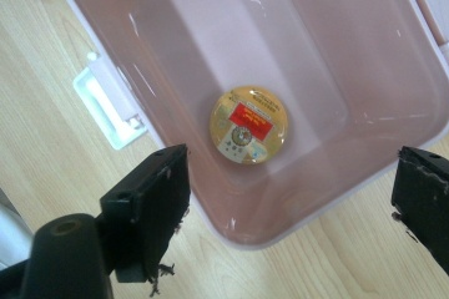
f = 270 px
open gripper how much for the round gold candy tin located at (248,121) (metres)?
Approximately 0.069 m.
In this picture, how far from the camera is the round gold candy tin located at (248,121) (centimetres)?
Maybe 24.1 cm.
